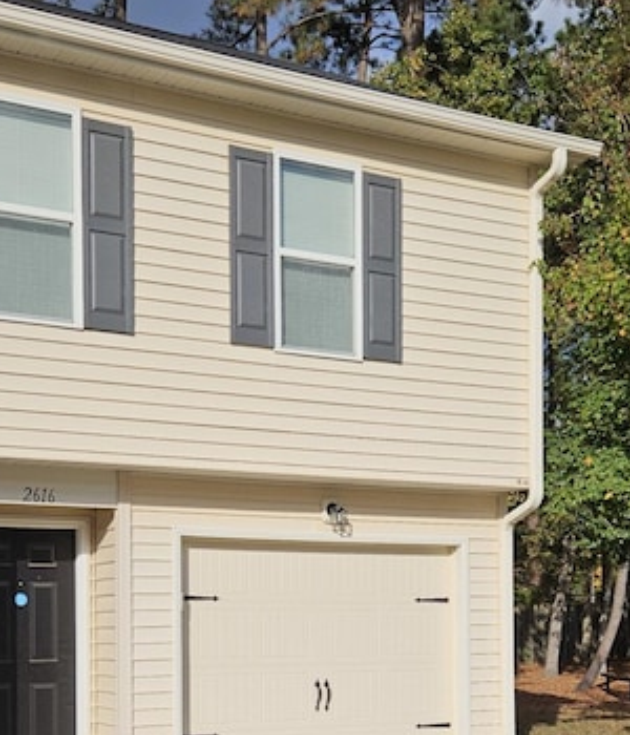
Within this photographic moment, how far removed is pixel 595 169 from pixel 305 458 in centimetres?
953

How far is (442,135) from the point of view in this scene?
1130cm

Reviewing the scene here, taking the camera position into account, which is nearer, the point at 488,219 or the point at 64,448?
the point at 64,448

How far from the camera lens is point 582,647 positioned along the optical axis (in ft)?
80.3

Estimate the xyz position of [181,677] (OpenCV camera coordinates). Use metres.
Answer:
(-0.94, 2.18, 10.12)

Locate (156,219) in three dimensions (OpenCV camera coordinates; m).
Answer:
(-1.10, -1.03, 10.09)

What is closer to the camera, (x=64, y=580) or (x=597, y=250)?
(x=64, y=580)

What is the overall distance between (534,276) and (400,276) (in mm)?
1423

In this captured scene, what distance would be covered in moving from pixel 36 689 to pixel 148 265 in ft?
10.0

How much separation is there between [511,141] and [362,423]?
103 inches

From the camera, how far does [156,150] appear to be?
33.3 ft

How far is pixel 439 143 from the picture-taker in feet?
37.5

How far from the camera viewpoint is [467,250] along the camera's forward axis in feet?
38.1

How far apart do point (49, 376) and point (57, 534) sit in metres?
1.35

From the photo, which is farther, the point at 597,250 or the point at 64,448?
the point at 597,250

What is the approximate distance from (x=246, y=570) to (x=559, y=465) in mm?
5810

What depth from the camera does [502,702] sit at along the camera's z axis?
11.7 meters

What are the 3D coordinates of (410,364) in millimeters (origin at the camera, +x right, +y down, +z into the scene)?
(740, -23, 11168)

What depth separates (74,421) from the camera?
31.4ft

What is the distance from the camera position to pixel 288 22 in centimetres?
2132

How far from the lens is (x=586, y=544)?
1676 centimetres
